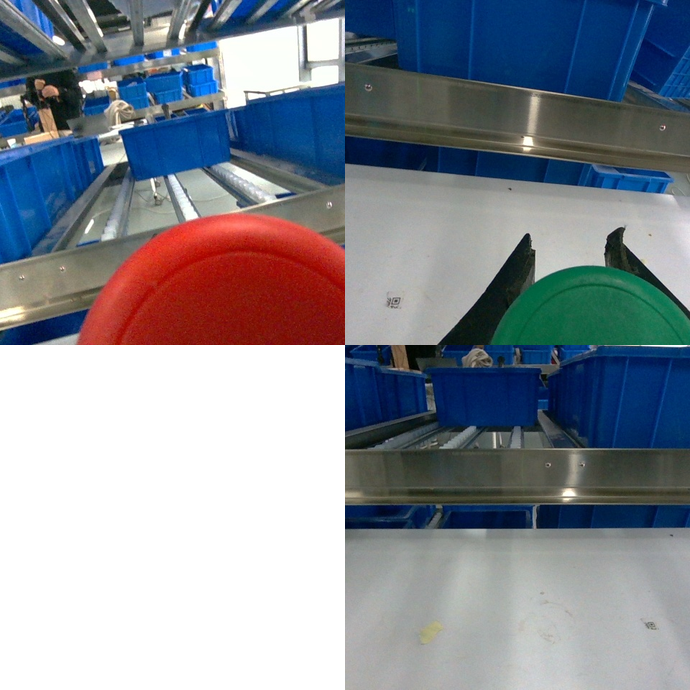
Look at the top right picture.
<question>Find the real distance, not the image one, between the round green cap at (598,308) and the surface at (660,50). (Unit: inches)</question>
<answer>26.5 in.</answer>
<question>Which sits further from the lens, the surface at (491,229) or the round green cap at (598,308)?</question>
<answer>The surface at (491,229).</answer>
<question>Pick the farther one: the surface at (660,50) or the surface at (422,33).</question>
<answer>The surface at (660,50).</answer>
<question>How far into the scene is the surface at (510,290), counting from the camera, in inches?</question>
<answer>2.7 in.</answer>
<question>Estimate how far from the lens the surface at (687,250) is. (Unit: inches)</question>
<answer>16.9 in.</answer>
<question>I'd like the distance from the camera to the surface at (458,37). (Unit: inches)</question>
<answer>14.7 in.</answer>
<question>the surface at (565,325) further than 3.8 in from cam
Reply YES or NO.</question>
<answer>NO.</answer>
